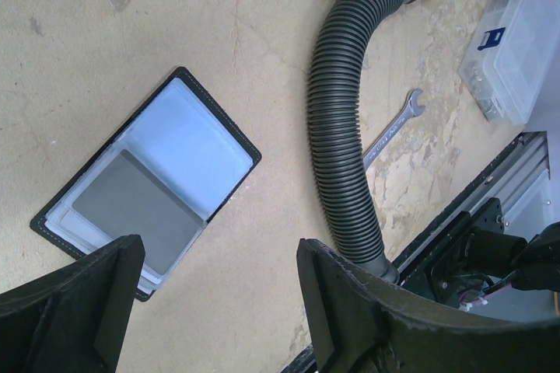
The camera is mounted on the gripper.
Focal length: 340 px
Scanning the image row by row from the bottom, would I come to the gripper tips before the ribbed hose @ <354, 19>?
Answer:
yes
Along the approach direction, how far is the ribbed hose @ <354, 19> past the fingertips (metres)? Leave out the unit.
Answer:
0.23
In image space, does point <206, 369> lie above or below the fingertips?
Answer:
below
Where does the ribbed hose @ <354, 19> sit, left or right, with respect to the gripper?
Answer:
right
